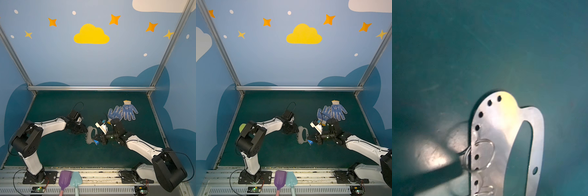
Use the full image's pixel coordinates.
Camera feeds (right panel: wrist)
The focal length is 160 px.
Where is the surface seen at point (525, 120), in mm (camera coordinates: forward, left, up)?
(134, -27, -18)

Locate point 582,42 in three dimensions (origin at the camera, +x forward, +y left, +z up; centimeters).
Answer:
(16.4, -7.6, 4.3)

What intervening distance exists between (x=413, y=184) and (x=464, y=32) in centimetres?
8.6

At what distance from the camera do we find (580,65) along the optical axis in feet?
0.56

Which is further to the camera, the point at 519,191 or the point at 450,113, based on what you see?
the point at 519,191

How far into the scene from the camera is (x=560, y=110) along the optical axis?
0.16m

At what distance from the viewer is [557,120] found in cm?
16.4

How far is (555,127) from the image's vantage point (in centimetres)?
16.4

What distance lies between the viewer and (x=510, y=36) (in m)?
0.11

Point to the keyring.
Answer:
[502, 133]

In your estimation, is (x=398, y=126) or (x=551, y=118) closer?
(x=398, y=126)

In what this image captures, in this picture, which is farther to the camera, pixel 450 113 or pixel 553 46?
pixel 553 46

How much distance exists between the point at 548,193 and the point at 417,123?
0.17 metres

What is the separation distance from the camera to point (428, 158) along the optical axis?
8.3 cm

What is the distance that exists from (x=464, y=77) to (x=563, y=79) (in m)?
0.10

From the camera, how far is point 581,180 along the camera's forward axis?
0.23 metres

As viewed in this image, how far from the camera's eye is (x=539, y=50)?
13.0cm

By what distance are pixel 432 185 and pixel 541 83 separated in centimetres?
11.0
